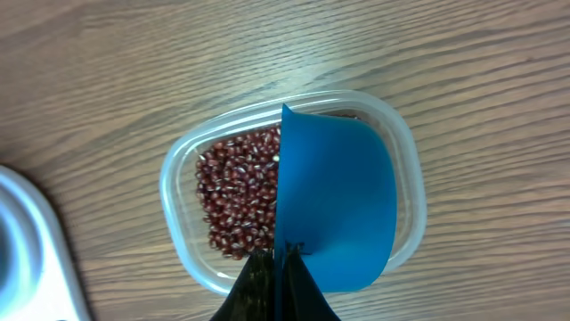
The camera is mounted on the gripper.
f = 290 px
How wide is the small blue scoop seen at column 337, row 199 where the fingers would close on it? Answer: 4.5cm
Tell me the distance from the viewpoint to the bowl seen at column 215, row 270. Answer: 19.6cm
Looking at this photo, what's the depth of the scale seen at column 42, row 297? Answer: 26.6cm
How long is the small blue scoop seen at column 337, row 199 physically? Answer: 6.9cm
For this image, determine the depth of the small blue scoop seen at column 337, row 199. Answer: 10.2cm
